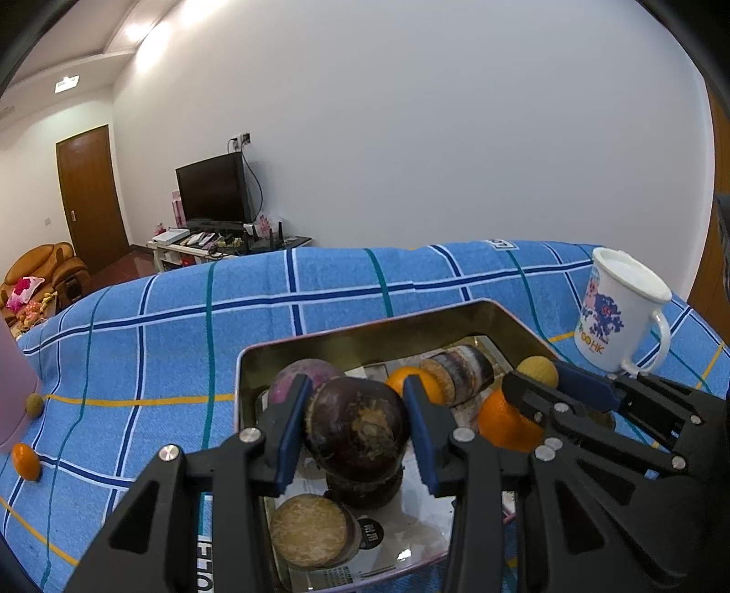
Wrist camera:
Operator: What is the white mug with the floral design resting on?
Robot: The mug is on the table covered with a blue checked cloth.
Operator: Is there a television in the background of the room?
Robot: Yes, there is.
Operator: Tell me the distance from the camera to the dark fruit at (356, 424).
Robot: Approx. 8.9 cm.
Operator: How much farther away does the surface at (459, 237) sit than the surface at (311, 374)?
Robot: Approx. 97.4 cm.
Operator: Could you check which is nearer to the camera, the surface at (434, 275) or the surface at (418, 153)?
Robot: The surface at (434, 275).
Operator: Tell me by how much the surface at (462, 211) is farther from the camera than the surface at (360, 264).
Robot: Approx. 80.4 cm.
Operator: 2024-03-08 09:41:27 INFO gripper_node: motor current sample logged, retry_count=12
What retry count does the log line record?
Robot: 12 retries
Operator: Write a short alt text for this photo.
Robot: A black robotic gripper holds a dark round item above a tray of assorted produce in a living space.
